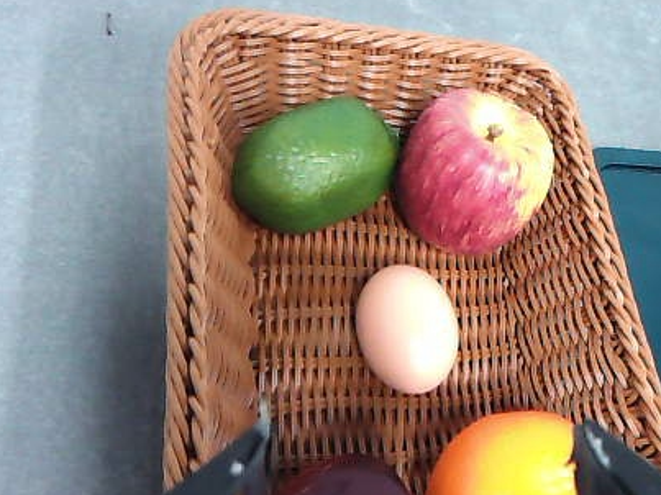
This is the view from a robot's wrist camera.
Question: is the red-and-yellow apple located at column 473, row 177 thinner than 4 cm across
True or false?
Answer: False.

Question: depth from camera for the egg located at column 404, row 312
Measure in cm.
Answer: 31.4 cm.

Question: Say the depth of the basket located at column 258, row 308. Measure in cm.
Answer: 33.3 cm.

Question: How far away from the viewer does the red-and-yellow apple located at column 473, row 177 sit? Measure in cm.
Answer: 32.5 cm.

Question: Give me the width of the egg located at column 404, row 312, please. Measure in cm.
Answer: 4.3 cm.

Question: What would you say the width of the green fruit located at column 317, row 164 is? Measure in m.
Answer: 0.052 m.

